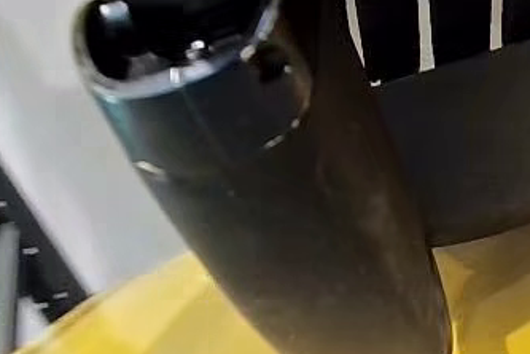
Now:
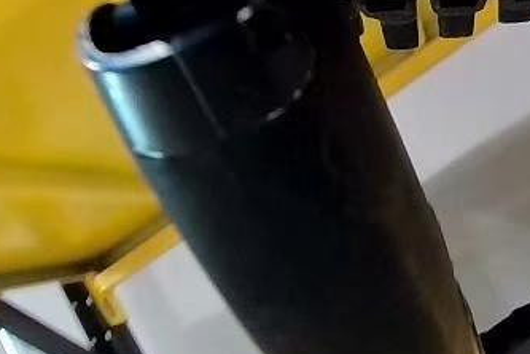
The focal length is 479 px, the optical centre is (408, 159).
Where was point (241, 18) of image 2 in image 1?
on the gripper
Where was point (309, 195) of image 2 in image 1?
on the gripper
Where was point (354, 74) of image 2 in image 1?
on the gripper
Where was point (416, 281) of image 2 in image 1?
on the gripper
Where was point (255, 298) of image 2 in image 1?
on the gripper
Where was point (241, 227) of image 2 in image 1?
on the gripper
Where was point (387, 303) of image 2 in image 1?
on the gripper
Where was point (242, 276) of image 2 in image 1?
on the gripper
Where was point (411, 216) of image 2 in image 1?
on the gripper
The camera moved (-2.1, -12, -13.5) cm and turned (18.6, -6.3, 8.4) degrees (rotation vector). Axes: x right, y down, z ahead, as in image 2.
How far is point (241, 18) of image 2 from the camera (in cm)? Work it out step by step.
Same point in image 1: it moves with the camera, so can't triangulate
Depth by eye ≈ 4.9 cm
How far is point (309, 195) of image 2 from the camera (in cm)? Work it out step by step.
Same point in image 1: it moves with the camera, so can't triangulate
Depth by eye ≈ 5.7 cm
